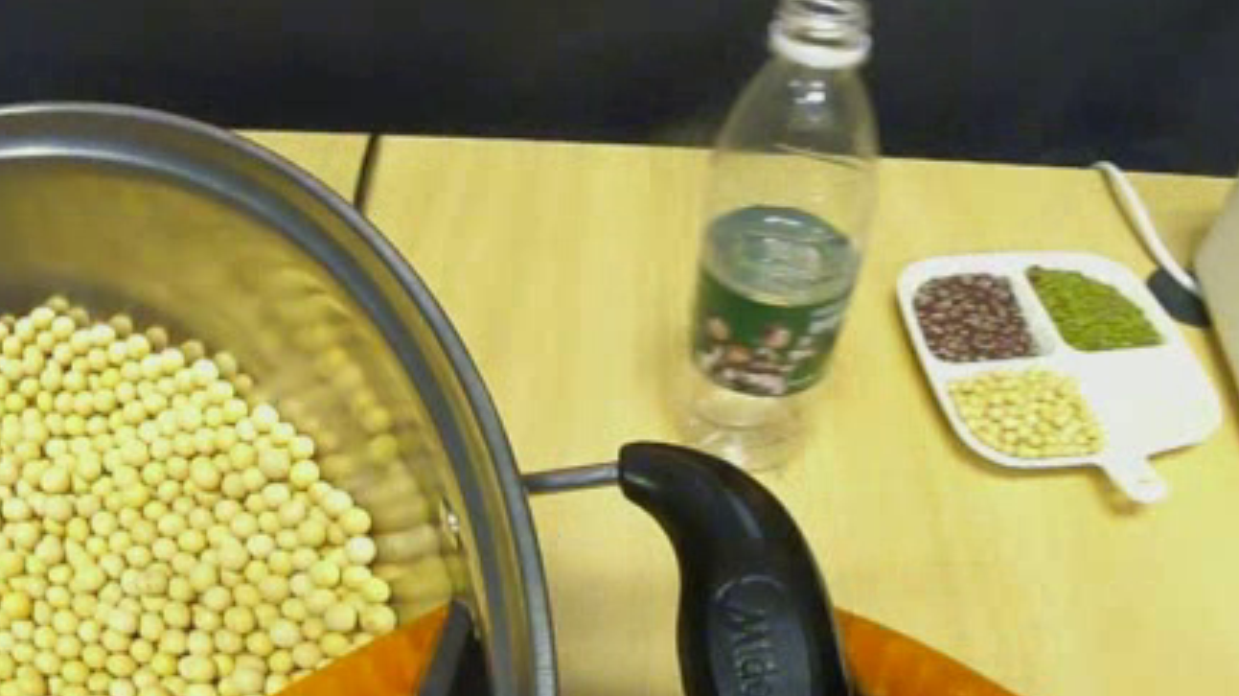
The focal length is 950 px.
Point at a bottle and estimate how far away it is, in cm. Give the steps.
Location: (789, 168)
Edge pixels: (703, 215), (862, 239)
Size in the image = √((862 - 703)² + (239 - 215)²) = 161 px
Physical size ≈ 5.4 cm
Depth = focal length · physical size / size in the image = 950 · 5.4 / 161 = 31.9 cm
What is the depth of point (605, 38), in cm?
62.1
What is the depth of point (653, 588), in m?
0.334
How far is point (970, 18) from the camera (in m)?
0.601
